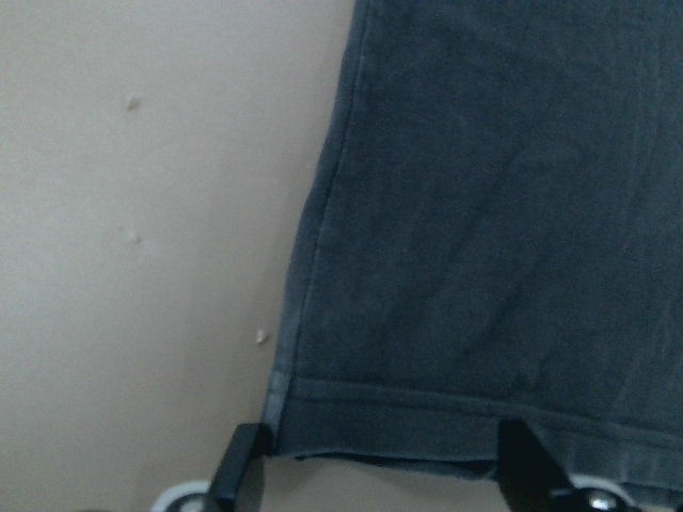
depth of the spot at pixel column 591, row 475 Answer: 190 millimeters
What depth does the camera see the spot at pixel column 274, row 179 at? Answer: 167 millimeters
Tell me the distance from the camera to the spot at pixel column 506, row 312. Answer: 187 millimeters
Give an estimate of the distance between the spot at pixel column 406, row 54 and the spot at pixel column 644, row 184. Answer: 123 millimeters
